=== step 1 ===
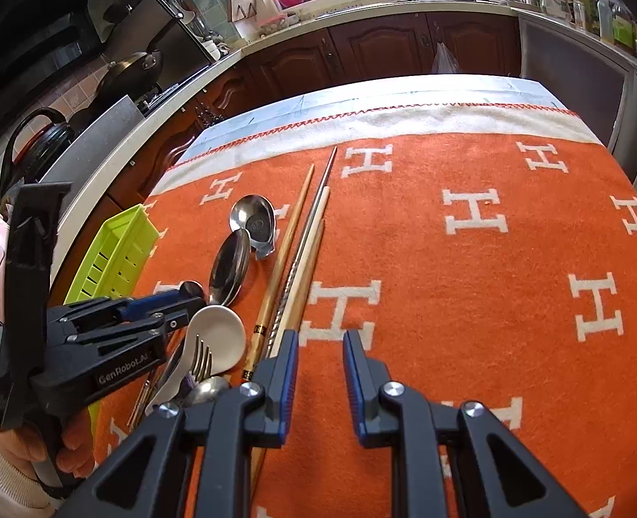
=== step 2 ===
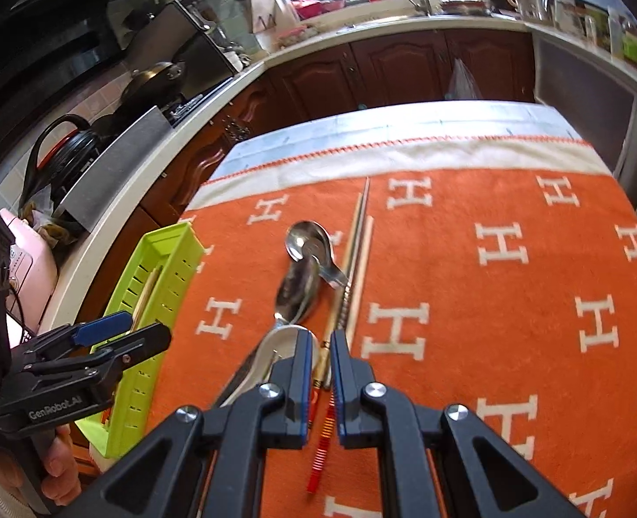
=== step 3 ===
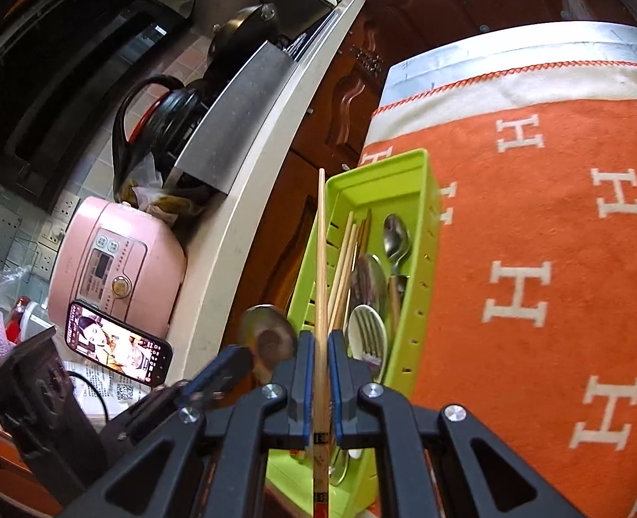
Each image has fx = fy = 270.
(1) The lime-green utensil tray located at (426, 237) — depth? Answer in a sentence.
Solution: It's roughly 18.1 centimeters from the lens.
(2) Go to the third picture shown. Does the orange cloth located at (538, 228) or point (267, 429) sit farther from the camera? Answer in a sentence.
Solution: I'd go with the orange cloth located at (538, 228).
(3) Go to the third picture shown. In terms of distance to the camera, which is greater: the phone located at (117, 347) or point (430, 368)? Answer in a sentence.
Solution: That's the phone located at (117, 347).
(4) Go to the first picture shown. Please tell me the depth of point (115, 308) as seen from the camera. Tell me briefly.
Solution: 15.9 centimeters.
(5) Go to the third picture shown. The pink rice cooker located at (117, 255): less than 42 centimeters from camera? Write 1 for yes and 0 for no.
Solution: 1
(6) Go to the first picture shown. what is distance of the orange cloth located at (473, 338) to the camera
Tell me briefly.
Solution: Estimated at 12.3 centimeters.
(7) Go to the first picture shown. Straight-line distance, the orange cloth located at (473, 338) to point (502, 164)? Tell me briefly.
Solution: Straight line: 15.6 centimeters.
